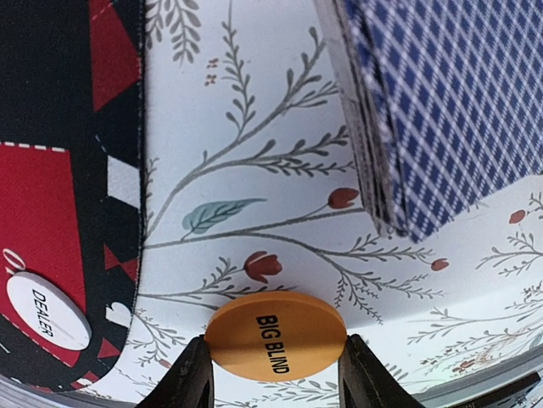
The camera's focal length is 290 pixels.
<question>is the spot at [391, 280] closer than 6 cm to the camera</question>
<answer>Nope</answer>
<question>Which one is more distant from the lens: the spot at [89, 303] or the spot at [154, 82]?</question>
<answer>The spot at [89, 303]</answer>
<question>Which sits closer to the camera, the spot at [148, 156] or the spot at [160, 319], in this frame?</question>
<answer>The spot at [148, 156]</answer>
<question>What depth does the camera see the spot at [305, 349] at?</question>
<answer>About 8.8 cm</answer>
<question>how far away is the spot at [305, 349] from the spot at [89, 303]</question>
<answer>About 8.4 cm</answer>
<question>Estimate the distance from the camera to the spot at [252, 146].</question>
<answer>About 7.0 cm</answer>
